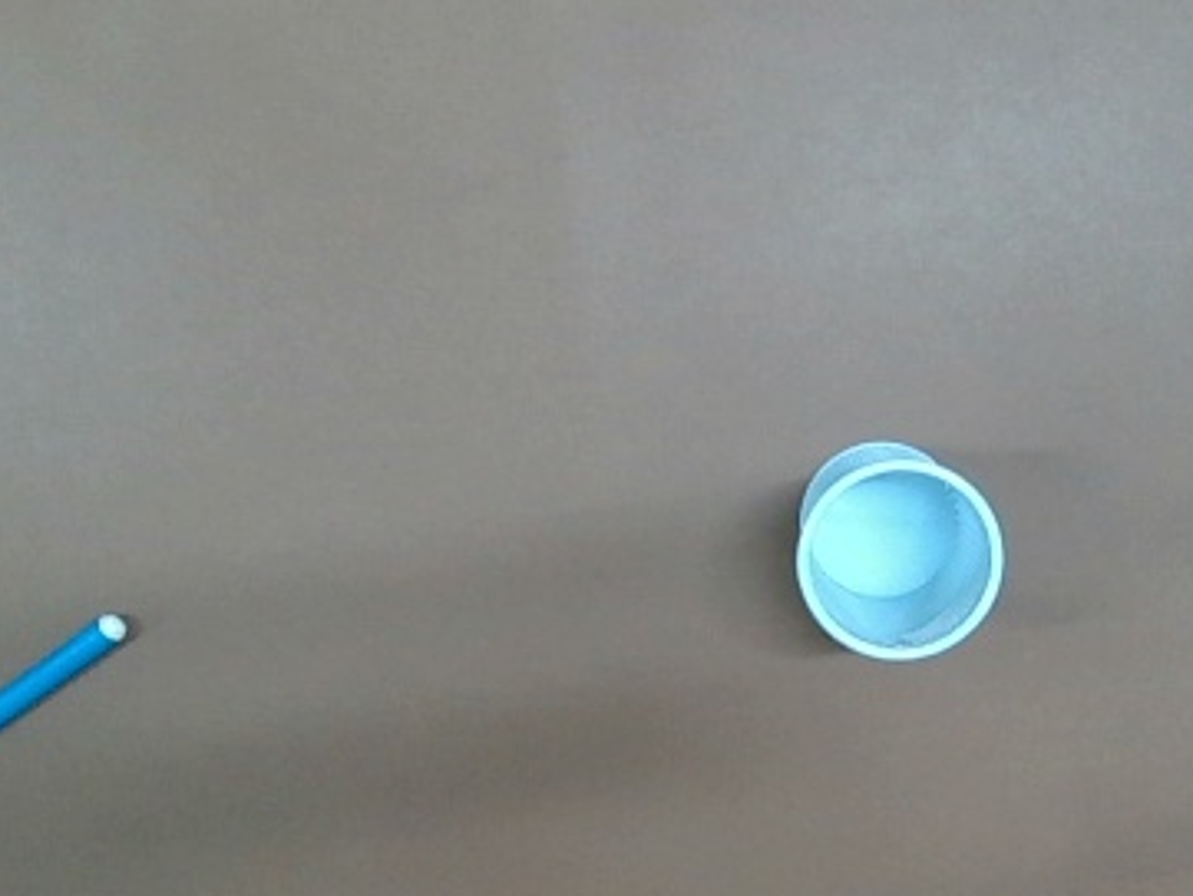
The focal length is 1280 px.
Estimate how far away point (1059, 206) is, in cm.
63.7
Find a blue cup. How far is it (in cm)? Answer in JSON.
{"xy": [897, 537], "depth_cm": 65.1}
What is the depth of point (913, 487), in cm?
63.8
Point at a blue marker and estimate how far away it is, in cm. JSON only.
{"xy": [97, 643], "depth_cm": 66.2}
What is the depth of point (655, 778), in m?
0.68
